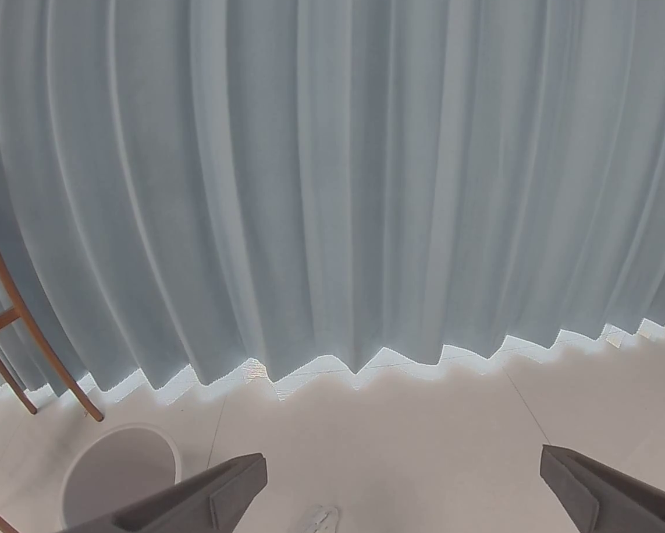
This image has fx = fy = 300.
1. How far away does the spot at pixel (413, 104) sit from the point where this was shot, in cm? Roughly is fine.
50 cm, roughly.
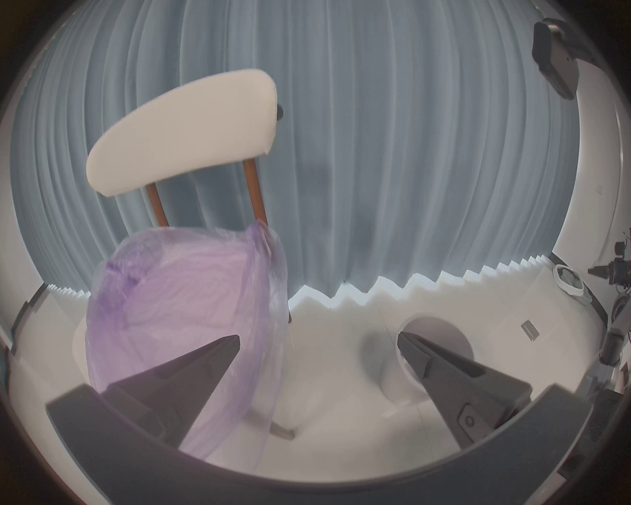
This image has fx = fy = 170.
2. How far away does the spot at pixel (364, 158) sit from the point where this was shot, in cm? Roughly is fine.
49 cm, roughly.
